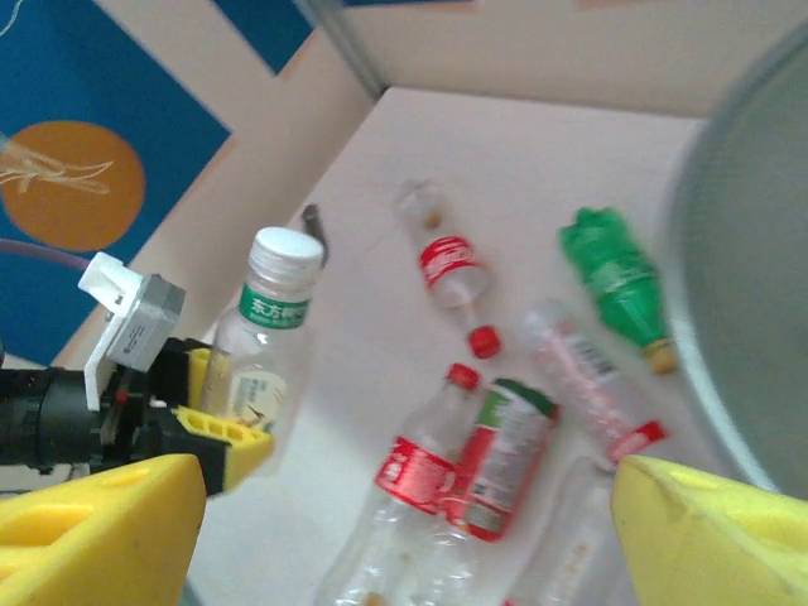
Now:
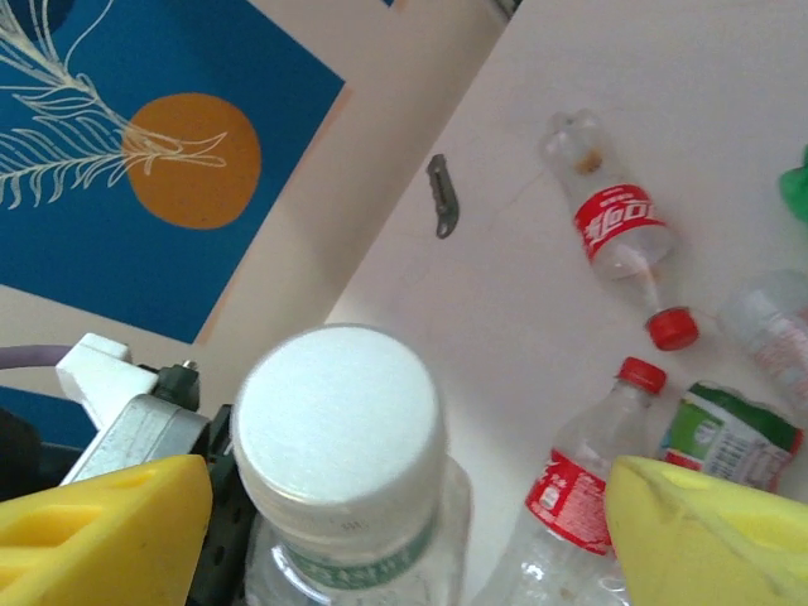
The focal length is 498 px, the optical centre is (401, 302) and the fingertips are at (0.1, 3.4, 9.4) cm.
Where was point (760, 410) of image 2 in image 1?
[534, 392]
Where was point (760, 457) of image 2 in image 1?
[534, 423]
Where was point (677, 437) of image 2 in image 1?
[483, 415]
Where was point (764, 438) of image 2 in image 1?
[536, 410]
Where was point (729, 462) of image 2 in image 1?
[515, 428]
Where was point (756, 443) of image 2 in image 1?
[531, 413]
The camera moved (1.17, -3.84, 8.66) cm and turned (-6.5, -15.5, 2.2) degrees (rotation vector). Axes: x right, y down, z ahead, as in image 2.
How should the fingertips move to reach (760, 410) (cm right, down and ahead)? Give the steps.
Match in image 1: (534, 392)
Lens distortion: small
Without the rotation = (534, 392) rotated by (6.5, 15.5, -2.2) degrees = (693, 333)
Parallax in y = 333 - 410 = -77 px
Pixels from centre = 333 - 302 = 31 px
Depth = (focal length × move down - pixels from centre × move ahead) / parallax = (498 × (-3.84) - 31 × 8.66) / (-77) = (-1912.32 - 268.46) / (-77) = -2180.78 / (-77) = 28.3 cm
Right of the camera ≈ 20.7 cm
Down from the camera ≈ 6.2 cm
Offset = (right, down, depth) - fingertips = (20.7, 6.2, 28.3) - (0.1, 3.4, 9.4) = (20.6, 2.8, 18.9) cm
Would closing now pinch that exact spot? no
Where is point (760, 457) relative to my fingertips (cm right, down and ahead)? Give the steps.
Match in image 1: (534, 423)
Lens distortion: small
Without the rotation = (534, 423) rotated by (6.5, 15.5, -2.2) degrees = (693, 367)
Parallax in y = 367 - 457 = -90 px
Pixels from centre = 367 - 302 = 65 px
Depth = (focal length × move down - pixels from centre × move ahead) / parallax = (498 × (-3.84) - 65 × 8.66) / (-90) = (-1912.32 - 562.9) / (-90) = -2475.22 / (-90) = 27.5 cm
Right of the camera ≈ 20.1 cm
Down from the camera ≈ 8.6 cm
Offset = (right, down, depth) - fingertips = (20.1, 8.6, 27.5) - (0.1, 3.4, 9.4) = (20.0, 5.2, 18.1) cm
Would closing now pinch that exact spot? no
